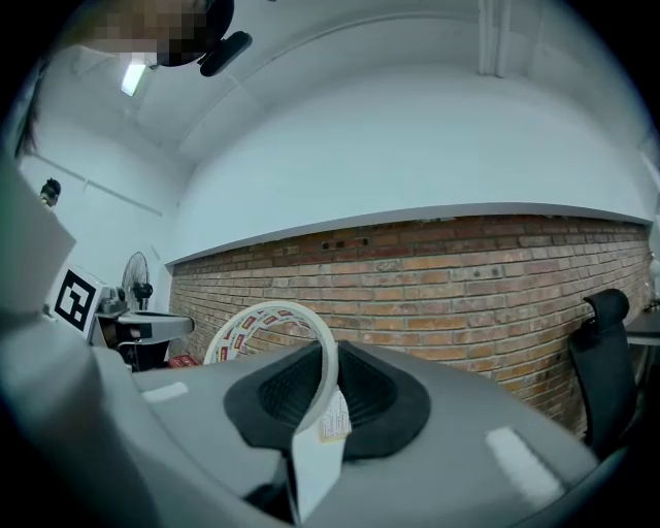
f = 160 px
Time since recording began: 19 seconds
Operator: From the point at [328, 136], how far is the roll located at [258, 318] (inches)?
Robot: approximately 40.8 inches
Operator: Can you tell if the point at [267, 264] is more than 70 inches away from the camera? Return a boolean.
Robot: false
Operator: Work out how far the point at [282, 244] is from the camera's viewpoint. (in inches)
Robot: approximately 35.3 inches
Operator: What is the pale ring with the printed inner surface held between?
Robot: The gripper's two black fingers
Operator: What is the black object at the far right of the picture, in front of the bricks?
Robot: It is a black office chair with a headrest.
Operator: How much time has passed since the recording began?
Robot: 19 seconds have passed since the recording began.
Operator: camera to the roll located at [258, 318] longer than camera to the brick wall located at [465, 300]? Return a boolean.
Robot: false
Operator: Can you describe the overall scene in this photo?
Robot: A wide-angle view shows a gripper with black fingers holding a pale roll of tape over a grey surface. Behind it is a room with white upper walls and exposed brick below. A fan and a black-and-white square marker are on the left, and a black chair is on the right.
